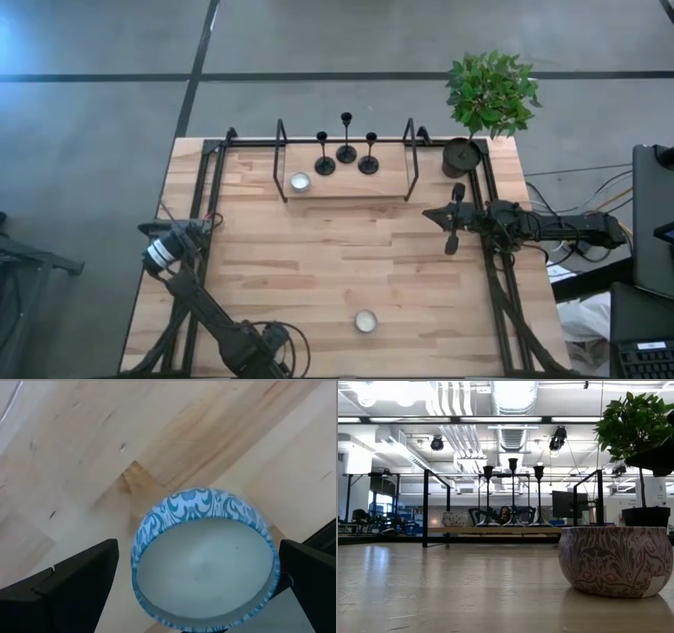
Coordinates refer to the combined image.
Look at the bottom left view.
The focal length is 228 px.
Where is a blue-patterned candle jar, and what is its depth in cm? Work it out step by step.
Position in the image: (206, 564)
Opposite edges: (131, 564), (278, 557)
Size in pixels = √((278 - 131)² + (564 - 557)²) = 147 px
Physical size ≈ 5.9 cm
Distance = focal length · physical size / size in pixels = 228 · 5.9 / 147 = 9.2 cm
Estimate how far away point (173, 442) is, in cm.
10.1
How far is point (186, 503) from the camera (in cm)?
8.4
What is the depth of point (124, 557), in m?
0.12
